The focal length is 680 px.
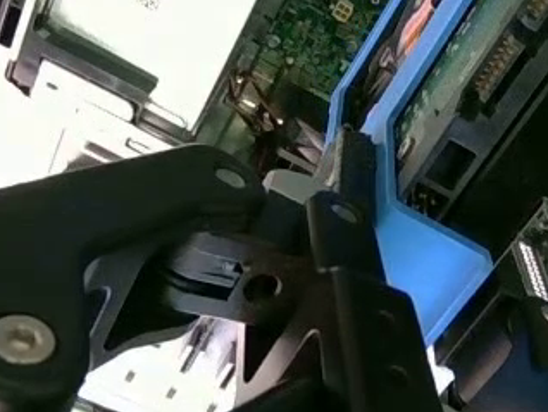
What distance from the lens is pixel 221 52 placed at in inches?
12.36

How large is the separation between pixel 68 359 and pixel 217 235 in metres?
0.037

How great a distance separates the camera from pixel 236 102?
1.302ft

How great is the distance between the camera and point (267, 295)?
0.111 metres

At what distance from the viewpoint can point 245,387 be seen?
10.9cm

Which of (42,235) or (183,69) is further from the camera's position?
(183,69)

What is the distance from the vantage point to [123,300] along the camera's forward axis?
0.100m

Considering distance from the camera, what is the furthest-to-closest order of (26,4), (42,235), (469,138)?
(26,4)
(469,138)
(42,235)

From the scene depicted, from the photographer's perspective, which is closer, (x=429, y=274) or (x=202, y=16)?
(x=429, y=274)

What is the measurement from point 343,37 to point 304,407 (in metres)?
0.384

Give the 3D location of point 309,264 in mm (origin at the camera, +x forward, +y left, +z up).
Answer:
(104, -6, -9)

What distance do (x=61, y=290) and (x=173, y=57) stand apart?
0.252 metres

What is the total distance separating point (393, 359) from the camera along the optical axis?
82 mm

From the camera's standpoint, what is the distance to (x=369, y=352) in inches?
3.20

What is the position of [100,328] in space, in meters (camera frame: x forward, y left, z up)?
(0.097, 0.024, -0.017)

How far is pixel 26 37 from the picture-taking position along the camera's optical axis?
12.36 inches

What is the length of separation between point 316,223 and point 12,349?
0.173 feet
